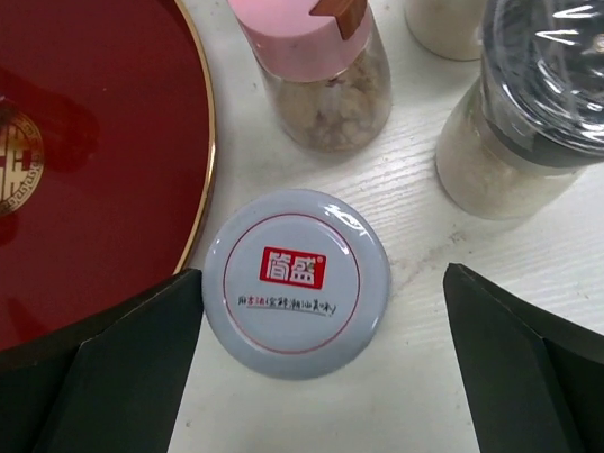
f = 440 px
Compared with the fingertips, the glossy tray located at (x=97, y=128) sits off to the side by 13.6 cm left.
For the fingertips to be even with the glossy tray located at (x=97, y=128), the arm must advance 12.7 cm.
